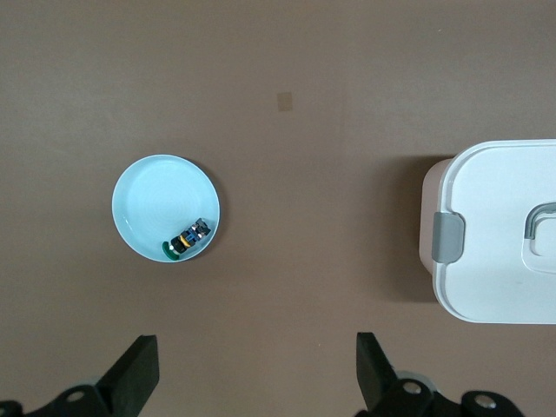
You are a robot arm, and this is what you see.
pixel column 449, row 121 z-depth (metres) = 0.546
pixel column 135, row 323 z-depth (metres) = 0.625
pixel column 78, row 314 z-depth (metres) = 0.626
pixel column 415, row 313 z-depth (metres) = 0.600
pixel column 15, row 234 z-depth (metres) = 0.606
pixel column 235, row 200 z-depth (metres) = 0.581
